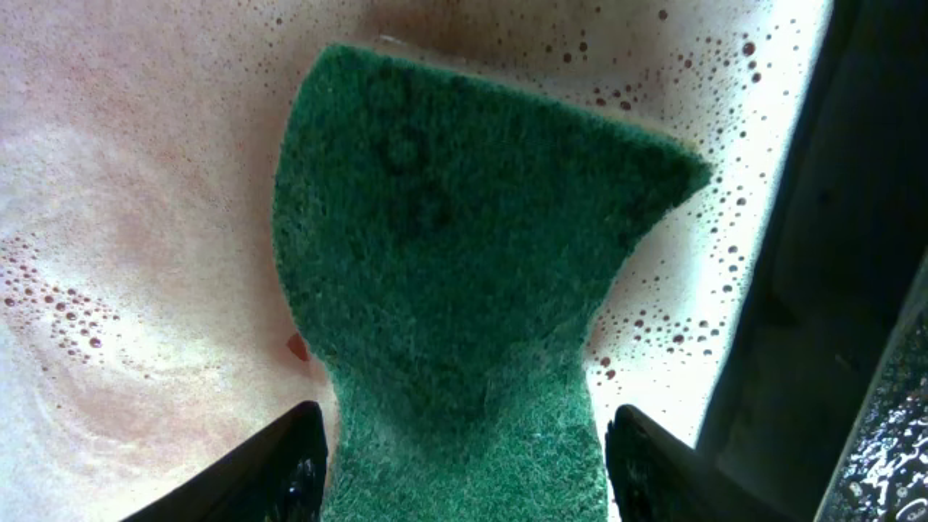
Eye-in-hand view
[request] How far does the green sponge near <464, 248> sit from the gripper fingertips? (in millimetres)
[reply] 39
